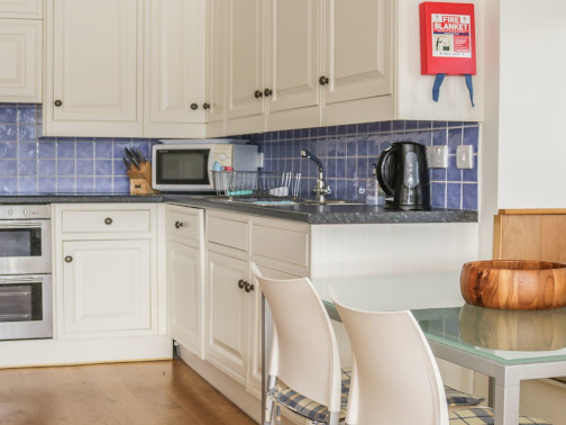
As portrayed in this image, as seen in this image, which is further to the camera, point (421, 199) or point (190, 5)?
point (190, 5)

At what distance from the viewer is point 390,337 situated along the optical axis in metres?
1.57

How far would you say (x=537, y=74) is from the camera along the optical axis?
2.88m

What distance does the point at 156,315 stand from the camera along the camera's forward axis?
451 centimetres

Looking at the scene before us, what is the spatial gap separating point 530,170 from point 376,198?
27.5 inches

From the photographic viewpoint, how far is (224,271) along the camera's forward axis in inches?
143

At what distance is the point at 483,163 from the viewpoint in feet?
9.56

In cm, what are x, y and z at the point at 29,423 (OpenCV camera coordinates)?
(-101, 84, 341)

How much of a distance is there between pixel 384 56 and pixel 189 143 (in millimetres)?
2113

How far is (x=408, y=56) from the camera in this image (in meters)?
2.82

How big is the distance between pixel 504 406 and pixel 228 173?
9.51 feet

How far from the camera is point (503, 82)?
2.84 meters

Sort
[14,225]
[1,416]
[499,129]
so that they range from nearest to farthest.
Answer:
[499,129] → [1,416] → [14,225]

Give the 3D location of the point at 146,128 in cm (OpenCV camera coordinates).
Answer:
(-75, -46, 470)

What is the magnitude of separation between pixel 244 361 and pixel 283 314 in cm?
136

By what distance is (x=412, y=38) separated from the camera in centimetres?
282

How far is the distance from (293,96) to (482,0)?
0.93 metres

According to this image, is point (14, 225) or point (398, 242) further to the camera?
point (14, 225)

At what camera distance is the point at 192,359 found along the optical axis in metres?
4.36

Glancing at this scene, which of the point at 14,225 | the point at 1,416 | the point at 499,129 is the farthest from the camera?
the point at 14,225

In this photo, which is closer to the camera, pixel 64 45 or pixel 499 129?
pixel 499 129

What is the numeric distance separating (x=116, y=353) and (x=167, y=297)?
1.30 ft

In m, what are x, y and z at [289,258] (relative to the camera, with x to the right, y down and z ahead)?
(0.02, 0.16, 2.94)
